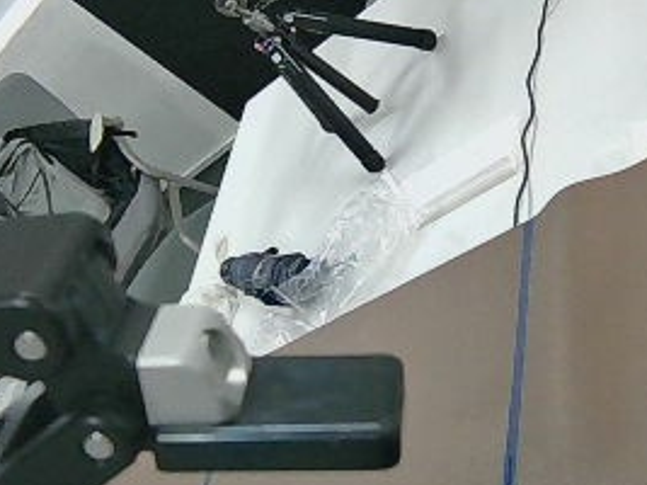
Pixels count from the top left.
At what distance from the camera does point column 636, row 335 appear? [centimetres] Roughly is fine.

71 cm.

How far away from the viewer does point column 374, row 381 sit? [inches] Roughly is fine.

7 in.

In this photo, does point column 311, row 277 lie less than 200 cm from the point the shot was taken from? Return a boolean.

True

